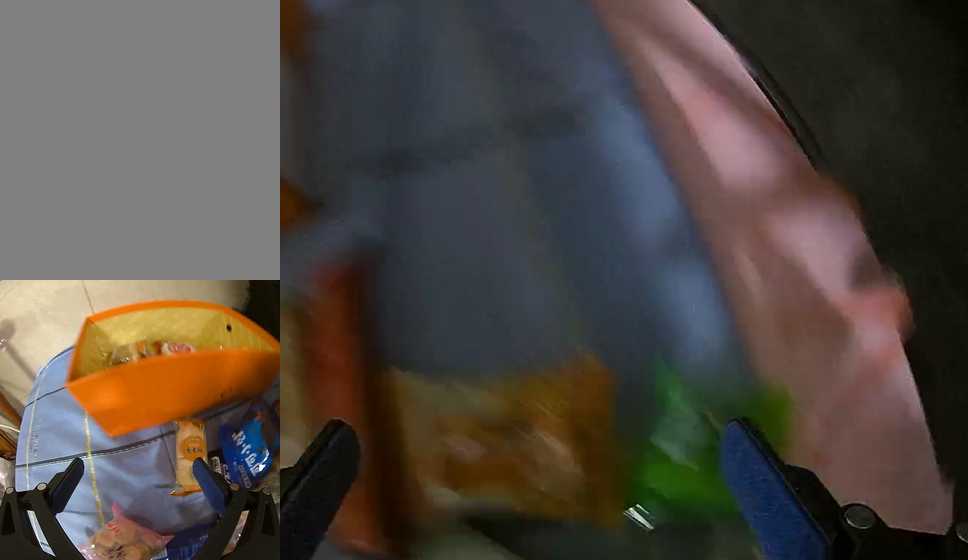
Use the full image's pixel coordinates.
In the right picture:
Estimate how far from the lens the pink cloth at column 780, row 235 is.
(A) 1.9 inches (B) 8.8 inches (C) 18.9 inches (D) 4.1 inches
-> B
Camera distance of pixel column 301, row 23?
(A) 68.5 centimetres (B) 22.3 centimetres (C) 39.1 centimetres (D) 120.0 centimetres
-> B
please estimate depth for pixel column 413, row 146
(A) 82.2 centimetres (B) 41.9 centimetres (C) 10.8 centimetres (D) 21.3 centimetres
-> D
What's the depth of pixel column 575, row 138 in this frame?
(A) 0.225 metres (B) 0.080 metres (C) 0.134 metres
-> A
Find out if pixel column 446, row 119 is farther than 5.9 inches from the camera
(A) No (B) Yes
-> B
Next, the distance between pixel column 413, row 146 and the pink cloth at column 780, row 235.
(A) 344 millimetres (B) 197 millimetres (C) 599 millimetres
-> B
